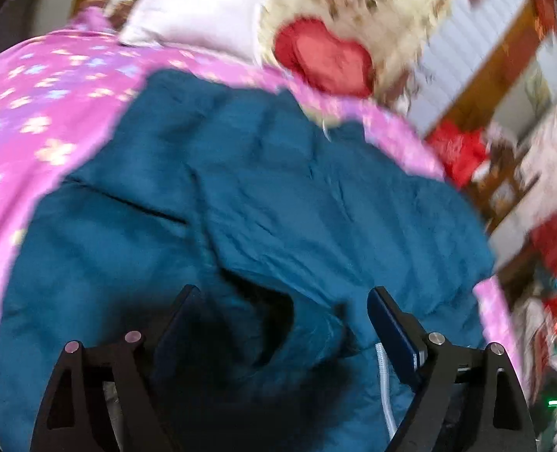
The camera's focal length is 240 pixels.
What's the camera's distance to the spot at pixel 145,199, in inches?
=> Maybe 5.5 inches.
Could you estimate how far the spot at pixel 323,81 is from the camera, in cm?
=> Approximately 75.4 centimeters.
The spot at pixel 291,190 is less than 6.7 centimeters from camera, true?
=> Nope
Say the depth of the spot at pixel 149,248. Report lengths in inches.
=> The spot at pixel 149,248 sits about 5.1 inches away.
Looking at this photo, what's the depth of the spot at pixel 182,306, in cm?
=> I'd say 8.7 centimeters.
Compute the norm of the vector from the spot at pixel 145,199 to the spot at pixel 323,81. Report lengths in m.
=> Estimated: 0.839 meters.
